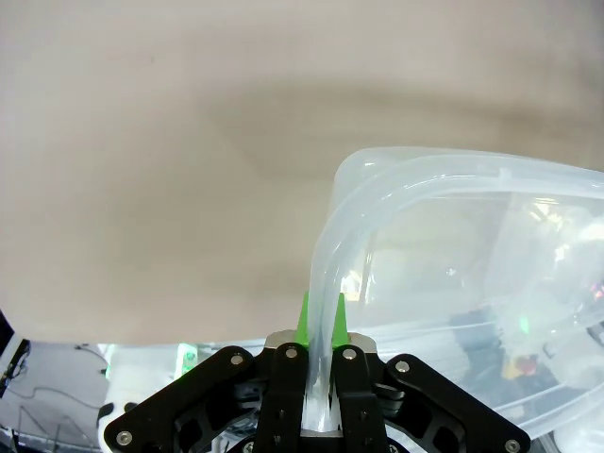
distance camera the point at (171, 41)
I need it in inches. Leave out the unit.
9.6
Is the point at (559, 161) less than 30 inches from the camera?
Yes.
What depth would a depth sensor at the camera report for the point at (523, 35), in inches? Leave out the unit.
10.4
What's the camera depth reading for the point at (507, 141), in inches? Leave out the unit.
12.7
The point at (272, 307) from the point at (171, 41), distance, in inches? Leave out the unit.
11.9
